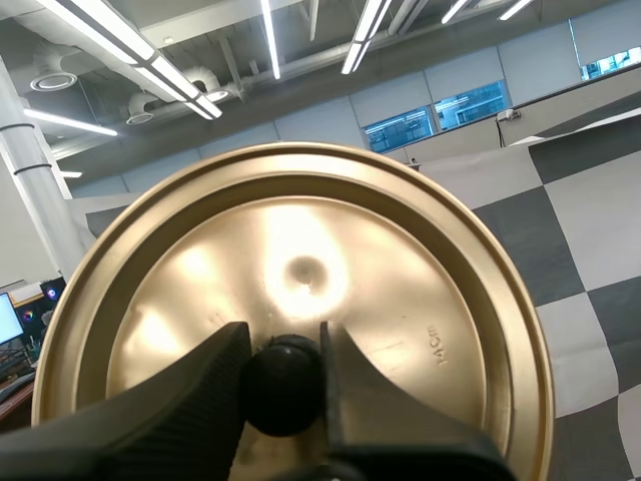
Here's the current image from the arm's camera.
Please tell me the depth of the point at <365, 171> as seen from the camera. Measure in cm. about 13.9 centimetres
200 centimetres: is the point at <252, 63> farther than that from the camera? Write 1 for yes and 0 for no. 1
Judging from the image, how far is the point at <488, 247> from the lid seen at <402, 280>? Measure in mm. about 32 millimetres
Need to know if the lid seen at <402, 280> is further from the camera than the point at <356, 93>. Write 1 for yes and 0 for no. 0
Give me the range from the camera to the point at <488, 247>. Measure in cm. about 13.4 centimetres
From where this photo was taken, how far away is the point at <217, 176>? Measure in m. about 0.141 metres
